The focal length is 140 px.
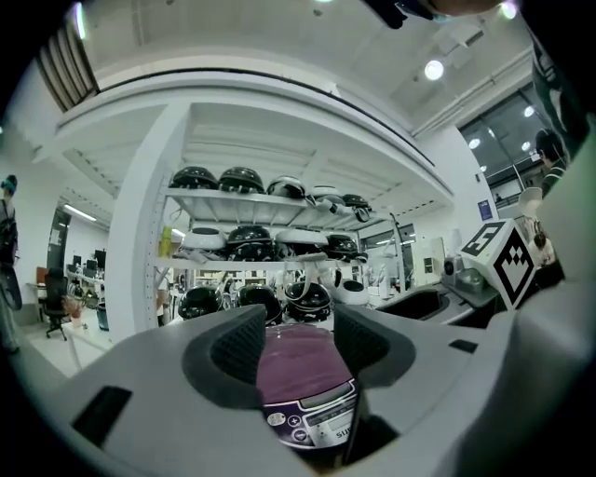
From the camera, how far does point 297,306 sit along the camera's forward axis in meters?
0.921

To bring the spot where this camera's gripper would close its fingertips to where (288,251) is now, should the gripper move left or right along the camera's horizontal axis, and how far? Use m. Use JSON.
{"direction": "left", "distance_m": 0.083}

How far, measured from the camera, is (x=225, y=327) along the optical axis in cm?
6.1

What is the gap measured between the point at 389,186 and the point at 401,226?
8.407 ft

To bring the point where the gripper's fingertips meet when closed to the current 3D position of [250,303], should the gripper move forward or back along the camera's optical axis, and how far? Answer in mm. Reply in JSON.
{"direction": "forward", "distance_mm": 688}

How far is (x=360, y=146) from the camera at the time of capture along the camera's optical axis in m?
1.323

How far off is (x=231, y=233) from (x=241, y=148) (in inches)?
54.08

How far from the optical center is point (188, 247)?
0.658m

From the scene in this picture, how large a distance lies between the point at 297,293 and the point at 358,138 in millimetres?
1583

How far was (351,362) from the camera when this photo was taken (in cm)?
6.5

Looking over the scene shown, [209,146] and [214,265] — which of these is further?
[209,146]

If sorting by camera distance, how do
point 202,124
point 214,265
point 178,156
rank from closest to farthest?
point 214,265, point 178,156, point 202,124

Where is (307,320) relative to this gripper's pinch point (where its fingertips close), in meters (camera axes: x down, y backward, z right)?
(0.521, -0.756, 0.046)

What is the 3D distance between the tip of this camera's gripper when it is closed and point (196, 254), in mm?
762

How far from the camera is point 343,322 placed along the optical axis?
86 mm

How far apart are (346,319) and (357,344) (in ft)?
0.061

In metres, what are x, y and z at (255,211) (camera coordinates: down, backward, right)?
(-0.195, -1.105, -0.358)

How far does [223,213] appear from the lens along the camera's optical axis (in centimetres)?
109.3

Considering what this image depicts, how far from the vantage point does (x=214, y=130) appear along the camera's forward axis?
1.244m

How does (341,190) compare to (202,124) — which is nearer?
(202,124)

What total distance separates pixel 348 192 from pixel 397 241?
1809mm

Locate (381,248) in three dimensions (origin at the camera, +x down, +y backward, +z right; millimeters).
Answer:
(493, -5156, 3248)

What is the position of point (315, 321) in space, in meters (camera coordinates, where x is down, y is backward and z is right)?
(0.586, -0.870, 0.105)

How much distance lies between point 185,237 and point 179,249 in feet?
0.262

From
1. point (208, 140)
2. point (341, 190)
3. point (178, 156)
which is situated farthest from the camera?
point (341, 190)

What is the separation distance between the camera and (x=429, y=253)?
2909mm

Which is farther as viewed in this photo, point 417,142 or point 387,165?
point 417,142
